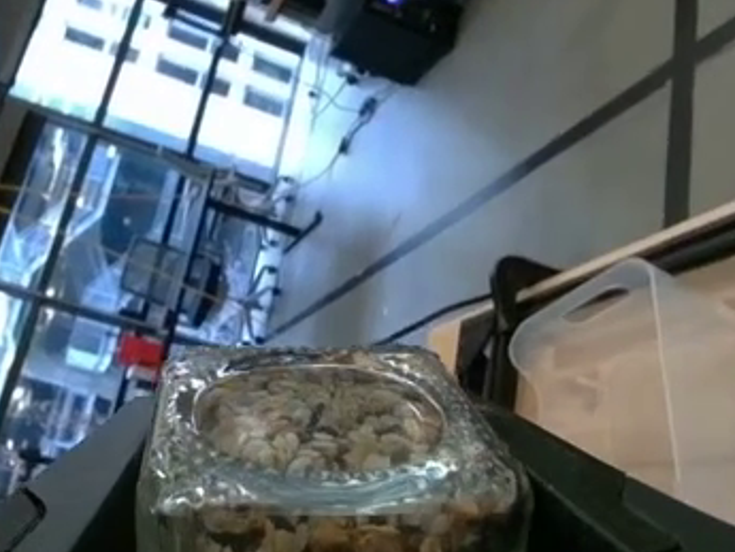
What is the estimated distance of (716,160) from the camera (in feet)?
5.787

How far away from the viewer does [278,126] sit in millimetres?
5145

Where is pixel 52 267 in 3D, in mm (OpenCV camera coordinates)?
(-2054, -65, 4278)

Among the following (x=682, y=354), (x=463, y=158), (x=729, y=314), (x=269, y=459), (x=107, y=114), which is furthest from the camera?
(x=107, y=114)

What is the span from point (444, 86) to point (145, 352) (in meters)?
2.443

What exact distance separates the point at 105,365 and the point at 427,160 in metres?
2.419

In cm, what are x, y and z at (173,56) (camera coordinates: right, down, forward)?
(-140.5, -159.2, 494.2)

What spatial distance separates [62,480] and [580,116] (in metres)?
2.440

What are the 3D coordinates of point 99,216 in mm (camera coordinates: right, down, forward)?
(-1802, -409, 4472)

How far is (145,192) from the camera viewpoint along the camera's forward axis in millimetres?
4628

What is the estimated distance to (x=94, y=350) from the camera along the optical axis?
4.265 m

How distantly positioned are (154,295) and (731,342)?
4.361m

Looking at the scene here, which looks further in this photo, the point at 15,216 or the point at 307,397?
the point at 15,216

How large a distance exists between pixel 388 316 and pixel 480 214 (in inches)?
27.13

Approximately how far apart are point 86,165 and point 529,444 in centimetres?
488.1

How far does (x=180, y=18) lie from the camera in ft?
16.361

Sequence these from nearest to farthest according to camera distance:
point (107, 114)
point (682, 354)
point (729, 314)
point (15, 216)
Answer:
point (682, 354), point (729, 314), point (15, 216), point (107, 114)

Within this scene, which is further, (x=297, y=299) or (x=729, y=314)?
(x=297, y=299)

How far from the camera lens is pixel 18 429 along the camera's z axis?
13.107 ft

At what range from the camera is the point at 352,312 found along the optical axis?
3.616m

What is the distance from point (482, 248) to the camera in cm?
263.5

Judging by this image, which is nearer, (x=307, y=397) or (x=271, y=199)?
(x=307, y=397)

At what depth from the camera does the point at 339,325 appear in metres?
3.701
